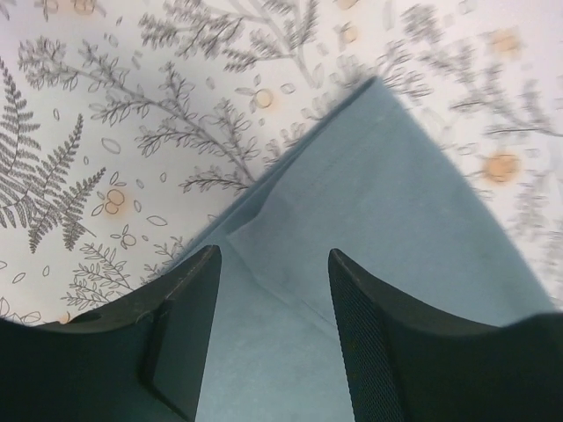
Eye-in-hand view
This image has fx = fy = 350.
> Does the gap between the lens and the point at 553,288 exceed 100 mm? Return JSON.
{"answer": true}
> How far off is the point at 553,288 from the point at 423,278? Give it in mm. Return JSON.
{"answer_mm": 90}
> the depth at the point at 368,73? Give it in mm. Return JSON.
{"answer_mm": 181}
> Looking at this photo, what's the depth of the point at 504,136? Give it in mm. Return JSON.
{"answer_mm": 195}
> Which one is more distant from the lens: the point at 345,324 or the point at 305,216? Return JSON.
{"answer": "point at 305,216"}
